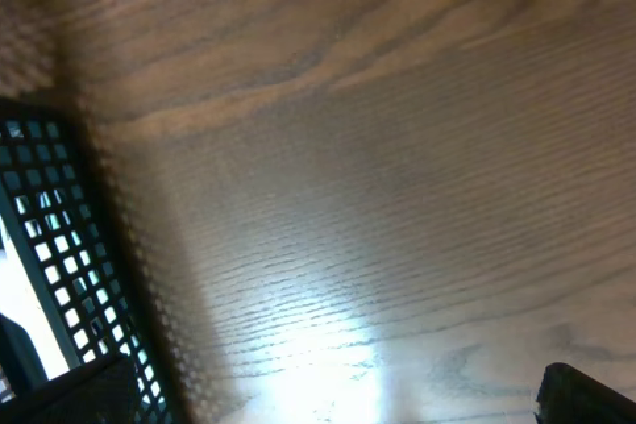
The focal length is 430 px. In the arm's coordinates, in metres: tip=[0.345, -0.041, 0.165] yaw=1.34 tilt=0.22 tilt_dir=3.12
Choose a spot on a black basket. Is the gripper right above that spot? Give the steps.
Black basket: at (3, 169)
Spot straight below the gripper: (348, 229)
Error right in the picture ≈ -0.156 m
Error up in the picture ≈ 0.040 m
Picture right, in the arm's axes = (cos(yaw), sin(yaw)) = (cos(1.34), sin(1.34)) = (0.229, 0.973)
Picture up, in the arm's axes = (-sin(yaw), cos(yaw)) = (-0.973, 0.229)
Move = error right × picture right + error up × picture up = -0.156 × (0.229, 0.973) + 0.040 × (-0.973, 0.229) = (-0.075, -0.143) m
Goal = tip + move = (0.345, -0.041) + (-0.075, -0.143) = (0.270, -0.184) m
Length of the move = √((-0.075)² + (-0.143)²) = 0.161 m
Lined up (within 0.02 m)? 0.161 ≥ 0.02, so no
